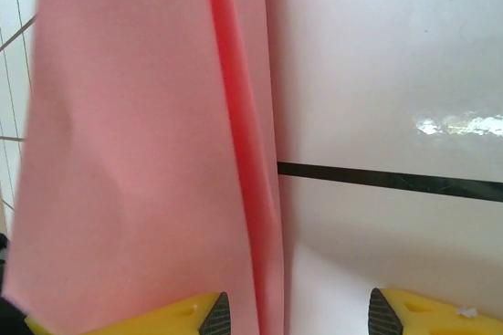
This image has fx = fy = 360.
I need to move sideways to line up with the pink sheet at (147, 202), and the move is 5.0 cm to the left.
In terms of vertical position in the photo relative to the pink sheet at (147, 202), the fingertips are further down.
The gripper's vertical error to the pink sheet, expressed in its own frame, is 1.2 cm up.
